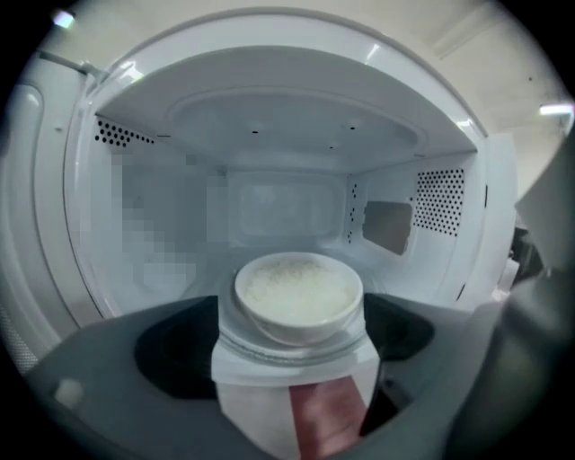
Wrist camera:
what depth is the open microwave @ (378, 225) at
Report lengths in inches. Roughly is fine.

roughly 8in

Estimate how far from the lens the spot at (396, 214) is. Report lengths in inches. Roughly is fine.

roughly 6in

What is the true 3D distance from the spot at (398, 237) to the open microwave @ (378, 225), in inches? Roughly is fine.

roughly 2in

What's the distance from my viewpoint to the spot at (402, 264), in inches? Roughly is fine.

roughly 6in

